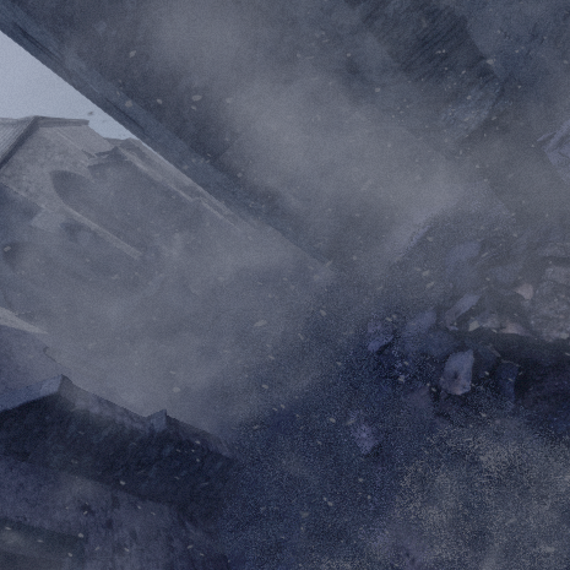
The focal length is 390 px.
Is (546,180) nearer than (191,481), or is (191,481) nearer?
(546,180)

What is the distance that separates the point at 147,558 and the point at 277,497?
2.17 meters

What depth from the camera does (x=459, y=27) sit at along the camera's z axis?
4303mm

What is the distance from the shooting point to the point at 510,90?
6.09m

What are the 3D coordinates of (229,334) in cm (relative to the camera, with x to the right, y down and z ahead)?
(-171, 152, 1169)

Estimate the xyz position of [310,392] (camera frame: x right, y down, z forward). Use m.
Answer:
(0.45, 2.00, 7.10)

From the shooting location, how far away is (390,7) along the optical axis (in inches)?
167

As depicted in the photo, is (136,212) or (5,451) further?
(136,212)

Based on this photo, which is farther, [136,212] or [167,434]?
[136,212]

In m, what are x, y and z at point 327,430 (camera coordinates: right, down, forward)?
(0.66, 2.32, 6.08)

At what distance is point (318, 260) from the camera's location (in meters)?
9.08

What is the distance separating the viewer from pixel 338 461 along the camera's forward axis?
223 inches

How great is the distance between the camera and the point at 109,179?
12903 millimetres

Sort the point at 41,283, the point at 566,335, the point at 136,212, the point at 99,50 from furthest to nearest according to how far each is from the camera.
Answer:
1. the point at 136,212
2. the point at 41,283
3. the point at 99,50
4. the point at 566,335

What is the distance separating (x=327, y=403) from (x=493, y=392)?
8.49 ft

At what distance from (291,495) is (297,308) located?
4.13 meters

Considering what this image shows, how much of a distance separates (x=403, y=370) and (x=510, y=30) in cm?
481

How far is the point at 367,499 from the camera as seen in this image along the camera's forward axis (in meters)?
5.18

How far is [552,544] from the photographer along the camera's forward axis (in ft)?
11.4

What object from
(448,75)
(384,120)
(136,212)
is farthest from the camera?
(136,212)

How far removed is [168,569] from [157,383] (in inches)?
311

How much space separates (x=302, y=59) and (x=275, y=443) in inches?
268

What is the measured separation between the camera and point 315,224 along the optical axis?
7959 millimetres
